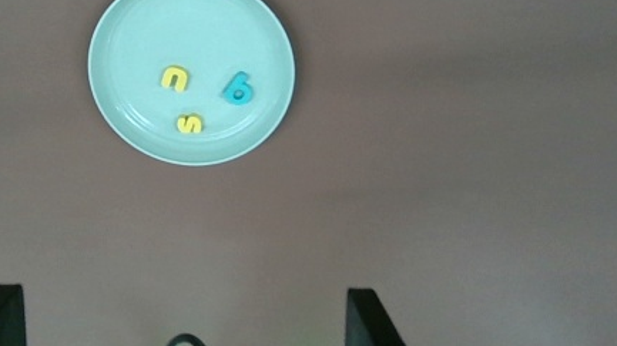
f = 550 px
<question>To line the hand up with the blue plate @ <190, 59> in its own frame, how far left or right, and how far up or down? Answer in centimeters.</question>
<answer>Left by 2.2 centimeters and up by 5.6 centimeters</answer>
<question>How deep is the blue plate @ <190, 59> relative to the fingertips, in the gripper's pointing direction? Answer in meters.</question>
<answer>0.392 meters</answer>
